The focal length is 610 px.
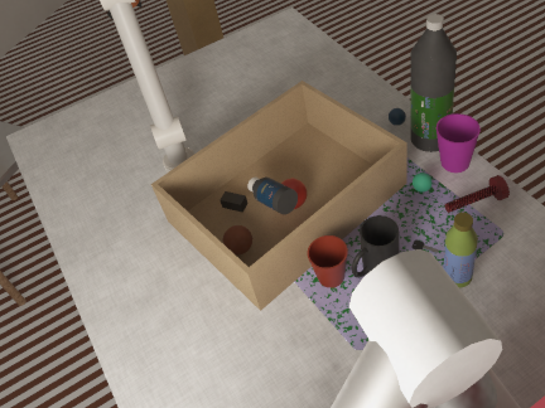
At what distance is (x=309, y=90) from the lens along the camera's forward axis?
4.255 ft

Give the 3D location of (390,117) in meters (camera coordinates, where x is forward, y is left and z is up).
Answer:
(1.332, -0.264, 0.193)

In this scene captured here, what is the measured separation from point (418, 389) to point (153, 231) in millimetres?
828

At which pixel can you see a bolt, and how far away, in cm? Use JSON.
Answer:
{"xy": [493, 189], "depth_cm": 115.4}

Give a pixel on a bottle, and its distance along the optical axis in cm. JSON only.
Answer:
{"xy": [461, 249], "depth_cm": 98.3}

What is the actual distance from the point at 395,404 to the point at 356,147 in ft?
2.606

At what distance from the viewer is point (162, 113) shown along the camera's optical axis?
1.248 m

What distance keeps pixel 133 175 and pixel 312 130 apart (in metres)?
0.416

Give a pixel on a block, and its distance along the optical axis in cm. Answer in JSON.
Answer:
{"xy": [234, 202], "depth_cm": 124.8}

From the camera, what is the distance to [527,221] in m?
1.134

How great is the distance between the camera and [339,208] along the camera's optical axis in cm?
110.8

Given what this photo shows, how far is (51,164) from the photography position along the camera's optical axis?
145.4cm

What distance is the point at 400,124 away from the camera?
4.378ft

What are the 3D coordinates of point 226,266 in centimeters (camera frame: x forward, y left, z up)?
(110.7, 8.1, -11.0)

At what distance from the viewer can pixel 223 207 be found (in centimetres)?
127.2

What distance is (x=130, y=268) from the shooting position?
4.007 feet

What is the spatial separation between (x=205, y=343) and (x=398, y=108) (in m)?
0.648
